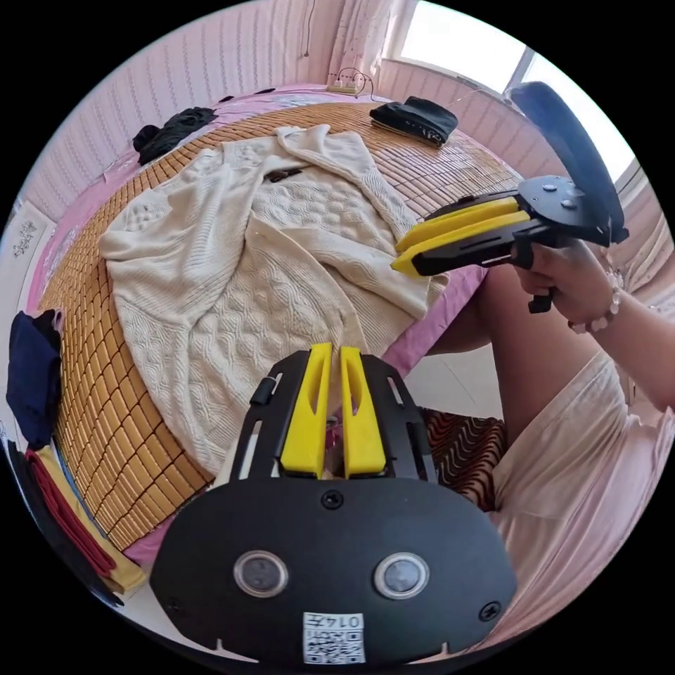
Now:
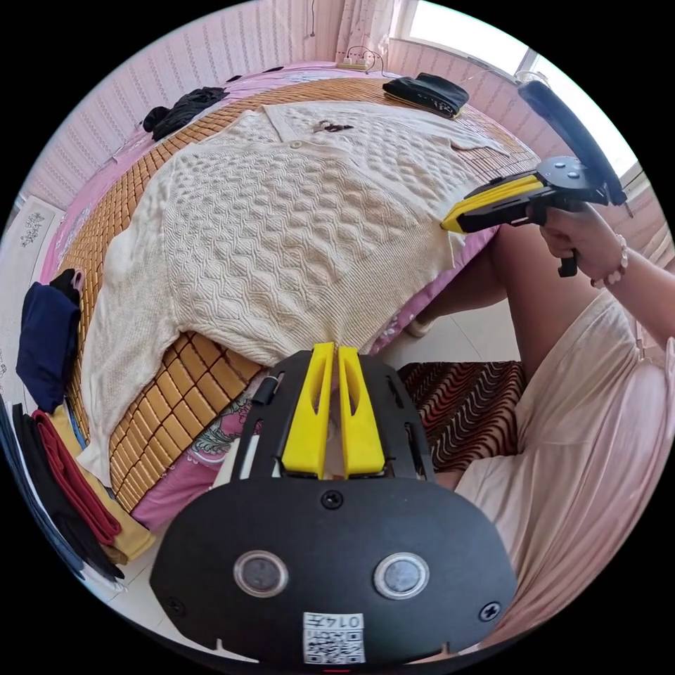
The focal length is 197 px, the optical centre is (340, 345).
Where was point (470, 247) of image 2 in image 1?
[453, 300]
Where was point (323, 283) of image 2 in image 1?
hidden
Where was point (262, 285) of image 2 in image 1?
[232, 373]
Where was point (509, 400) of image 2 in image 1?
[486, 462]
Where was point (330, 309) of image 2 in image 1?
hidden
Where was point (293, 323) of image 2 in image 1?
hidden
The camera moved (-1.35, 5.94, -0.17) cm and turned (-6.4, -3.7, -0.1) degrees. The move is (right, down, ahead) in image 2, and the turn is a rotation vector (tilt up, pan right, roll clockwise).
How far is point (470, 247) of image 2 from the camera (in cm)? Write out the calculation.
Same point in image 1: (453, 300)
Lens distortion: too large to triangulate
Depth ≈ 22.4 cm
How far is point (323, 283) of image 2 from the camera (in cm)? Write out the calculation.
Same point in image 1: hidden, so can't triangulate
Depth ≈ 17.0 cm
